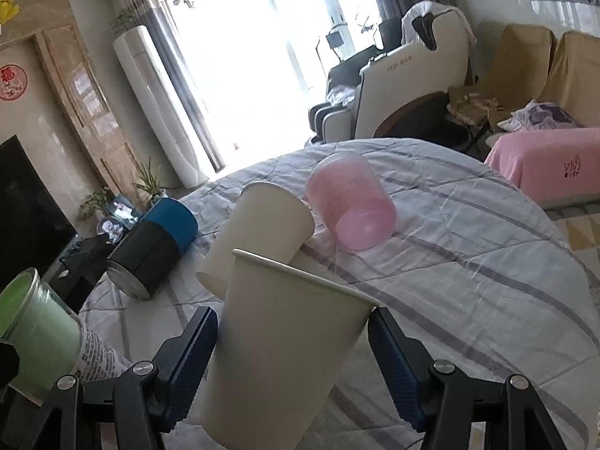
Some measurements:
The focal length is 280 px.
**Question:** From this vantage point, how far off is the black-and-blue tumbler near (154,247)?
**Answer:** 26.9 cm.

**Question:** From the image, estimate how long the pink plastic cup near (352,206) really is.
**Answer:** 8.5 cm.

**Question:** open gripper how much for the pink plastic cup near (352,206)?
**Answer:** 5.4 cm.

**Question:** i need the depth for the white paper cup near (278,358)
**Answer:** 9.7 cm.

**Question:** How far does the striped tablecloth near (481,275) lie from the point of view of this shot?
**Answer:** 16.1 cm.

